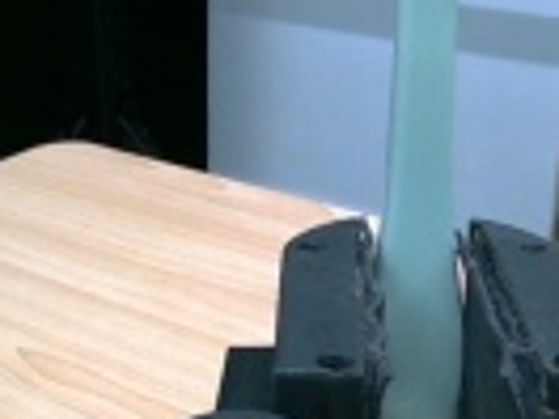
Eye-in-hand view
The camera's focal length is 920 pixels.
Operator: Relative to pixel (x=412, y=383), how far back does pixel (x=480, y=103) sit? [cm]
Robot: 144.1 cm
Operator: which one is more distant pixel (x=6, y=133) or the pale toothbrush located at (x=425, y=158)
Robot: Pixel (x=6, y=133)
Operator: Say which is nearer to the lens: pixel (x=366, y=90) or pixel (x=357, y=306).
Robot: Pixel (x=357, y=306)
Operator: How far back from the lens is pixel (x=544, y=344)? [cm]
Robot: 7.8 cm
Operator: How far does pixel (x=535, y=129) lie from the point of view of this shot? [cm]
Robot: 150.4 cm
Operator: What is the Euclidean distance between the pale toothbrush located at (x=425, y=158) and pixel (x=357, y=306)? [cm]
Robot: 1.9 cm
